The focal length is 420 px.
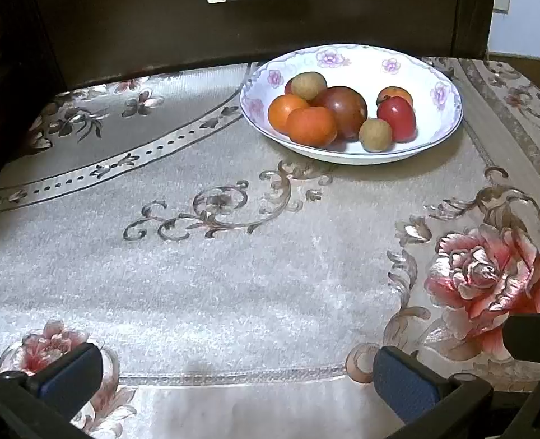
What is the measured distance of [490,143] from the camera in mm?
313

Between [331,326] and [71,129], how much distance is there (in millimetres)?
314

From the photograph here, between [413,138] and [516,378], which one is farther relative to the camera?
[413,138]

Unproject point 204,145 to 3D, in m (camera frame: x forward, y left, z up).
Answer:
(0.336, 0.053, 0.061)

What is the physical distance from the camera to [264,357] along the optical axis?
0.667ft

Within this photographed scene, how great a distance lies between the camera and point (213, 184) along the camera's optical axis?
30.1 cm

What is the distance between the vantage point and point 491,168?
0.292 m

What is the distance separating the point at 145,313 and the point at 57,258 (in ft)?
0.280

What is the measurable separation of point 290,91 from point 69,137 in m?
0.212

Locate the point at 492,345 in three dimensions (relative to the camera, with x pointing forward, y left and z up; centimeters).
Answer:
(19.3, -12.1, -6.4)

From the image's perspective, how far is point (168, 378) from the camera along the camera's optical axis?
0.642 feet

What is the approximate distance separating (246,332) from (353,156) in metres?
0.127

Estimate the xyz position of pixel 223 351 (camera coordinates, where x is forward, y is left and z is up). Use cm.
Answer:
(20.6, 2.3, -6.8)

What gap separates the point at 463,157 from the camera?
0.991 ft

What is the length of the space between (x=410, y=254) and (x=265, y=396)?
0.121 metres

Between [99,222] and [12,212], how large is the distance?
0.089 m

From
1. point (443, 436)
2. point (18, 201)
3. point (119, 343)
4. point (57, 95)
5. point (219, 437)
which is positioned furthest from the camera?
point (57, 95)

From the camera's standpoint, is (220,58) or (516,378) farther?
(220,58)

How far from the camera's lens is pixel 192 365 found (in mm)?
201

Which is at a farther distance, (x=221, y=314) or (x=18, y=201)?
(x=18, y=201)

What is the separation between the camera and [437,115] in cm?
31.4

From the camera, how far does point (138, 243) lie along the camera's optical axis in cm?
26.4

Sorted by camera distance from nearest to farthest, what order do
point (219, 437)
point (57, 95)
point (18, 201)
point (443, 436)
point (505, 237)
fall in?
point (443, 436) < point (219, 437) < point (505, 237) < point (18, 201) < point (57, 95)
